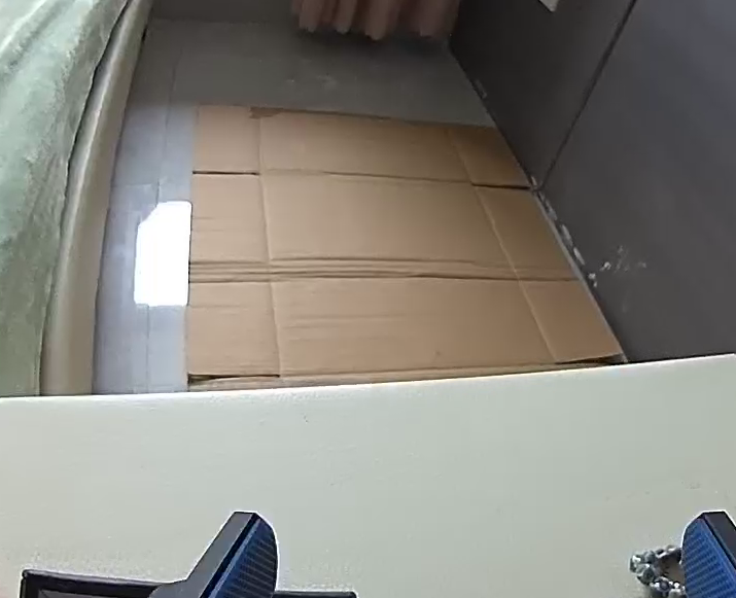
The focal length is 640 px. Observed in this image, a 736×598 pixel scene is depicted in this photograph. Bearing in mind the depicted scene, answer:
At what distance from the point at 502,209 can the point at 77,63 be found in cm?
85.1

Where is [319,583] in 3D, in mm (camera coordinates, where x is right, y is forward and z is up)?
(-22, 230, -110)

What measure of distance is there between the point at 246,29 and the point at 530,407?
4.888ft

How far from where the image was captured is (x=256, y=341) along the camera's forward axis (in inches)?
34.09

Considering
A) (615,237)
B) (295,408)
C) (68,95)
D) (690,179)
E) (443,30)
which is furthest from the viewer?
(443,30)

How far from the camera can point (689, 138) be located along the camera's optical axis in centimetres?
83.8

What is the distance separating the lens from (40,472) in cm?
23.4

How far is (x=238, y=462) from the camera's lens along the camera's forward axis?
259 millimetres

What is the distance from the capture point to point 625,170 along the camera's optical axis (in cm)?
98.3

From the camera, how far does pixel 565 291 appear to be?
106.2 cm

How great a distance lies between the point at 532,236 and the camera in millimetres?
1155

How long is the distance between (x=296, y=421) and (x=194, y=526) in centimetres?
6.8

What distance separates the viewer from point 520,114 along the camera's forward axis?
1.320 metres

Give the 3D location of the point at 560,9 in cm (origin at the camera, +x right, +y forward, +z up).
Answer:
(36.8, 115.7, 59.9)

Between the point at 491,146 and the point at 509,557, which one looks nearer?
the point at 509,557

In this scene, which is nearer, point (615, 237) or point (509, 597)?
point (509, 597)

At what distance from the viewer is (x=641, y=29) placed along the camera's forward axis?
92.8cm

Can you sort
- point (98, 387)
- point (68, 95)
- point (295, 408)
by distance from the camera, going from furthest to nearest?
point (98, 387) > point (68, 95) > point (295, 408)

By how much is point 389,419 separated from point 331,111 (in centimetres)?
113.3

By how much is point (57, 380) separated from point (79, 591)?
34.7 cm

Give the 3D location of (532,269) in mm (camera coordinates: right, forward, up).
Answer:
(288, 1090, 54)

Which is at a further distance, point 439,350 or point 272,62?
point 272,62

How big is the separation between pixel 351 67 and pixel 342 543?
1.414 metres
